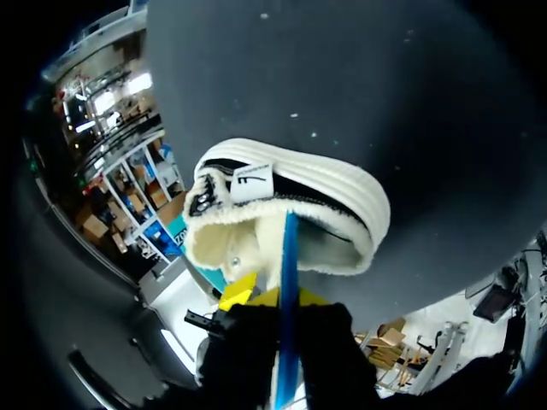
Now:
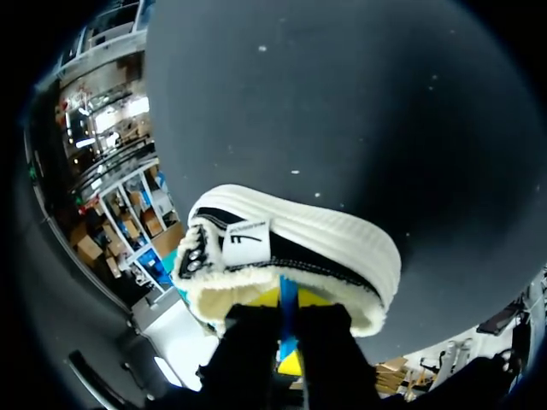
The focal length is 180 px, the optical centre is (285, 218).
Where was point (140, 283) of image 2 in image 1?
[146, 256]
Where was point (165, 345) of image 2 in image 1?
[171, 317]
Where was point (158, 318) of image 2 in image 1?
[164, 290]
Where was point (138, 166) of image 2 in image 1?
[141, 140]
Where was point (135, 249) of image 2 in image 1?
[140, 223]
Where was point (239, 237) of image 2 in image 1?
[246, 178]
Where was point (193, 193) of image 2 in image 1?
[198, 153]
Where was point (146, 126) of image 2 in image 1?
[147, 102]
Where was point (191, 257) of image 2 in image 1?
[200, 200]
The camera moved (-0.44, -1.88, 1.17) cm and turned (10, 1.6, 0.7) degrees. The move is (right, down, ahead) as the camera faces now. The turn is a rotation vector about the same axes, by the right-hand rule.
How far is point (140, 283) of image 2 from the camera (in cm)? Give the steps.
In image 1: (146, 256)
Lens distortion: too large to triangulate
Estimated depth ~ 256.7 cm
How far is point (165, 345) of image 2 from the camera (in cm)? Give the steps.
In image 1: (171, 317)
Lens distortion: too large to triangulate
Estimated depth ~ 233.8 cm
